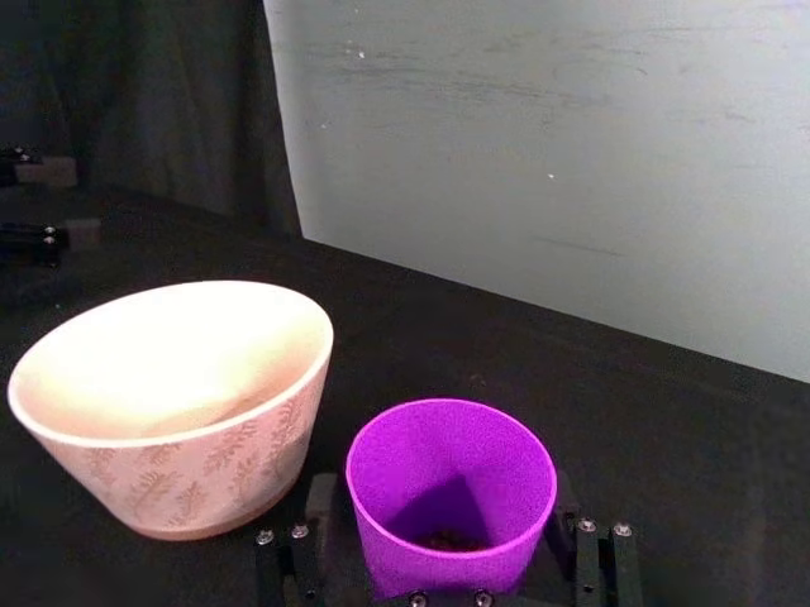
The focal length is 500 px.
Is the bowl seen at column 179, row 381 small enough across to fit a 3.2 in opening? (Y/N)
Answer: N
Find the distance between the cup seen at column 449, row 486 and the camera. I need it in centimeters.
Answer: From the viewpoint of this photo, the cup seen at column 449, row 486 is 16.4 cm away.
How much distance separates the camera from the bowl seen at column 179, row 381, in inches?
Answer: The camera is separated from the bowl seen at column 179, row 381 by 11.0 in.
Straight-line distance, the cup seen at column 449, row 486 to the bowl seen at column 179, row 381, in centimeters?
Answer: The Euclidean distance from the cup seen at column 449, row 486 to the bowl seen at column 179, row 381 measures 18.4 cm.
